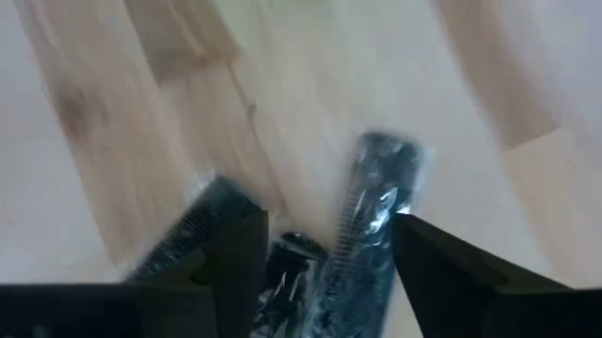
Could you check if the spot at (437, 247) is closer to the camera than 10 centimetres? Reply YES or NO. YES
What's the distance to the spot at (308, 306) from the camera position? 12.5 centimetres
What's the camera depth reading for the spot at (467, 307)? 6.5 centimetres
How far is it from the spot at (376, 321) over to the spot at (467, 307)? 7.1 centimetres
